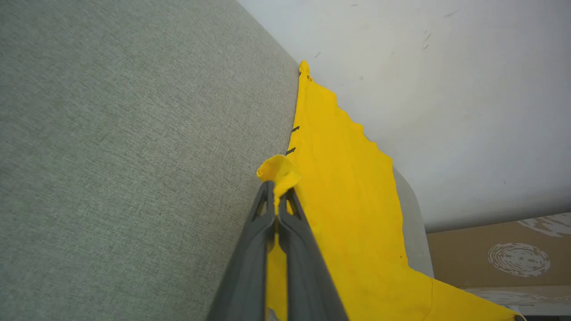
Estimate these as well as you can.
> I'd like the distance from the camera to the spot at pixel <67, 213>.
approx. 13.9 cm
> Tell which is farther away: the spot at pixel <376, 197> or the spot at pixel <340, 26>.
the spot at pixel <340, 26>
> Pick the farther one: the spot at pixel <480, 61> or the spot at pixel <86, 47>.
the spot at pixel <480, 61>
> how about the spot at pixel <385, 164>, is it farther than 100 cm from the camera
no
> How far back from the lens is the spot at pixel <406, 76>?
approx. 56.1 cm
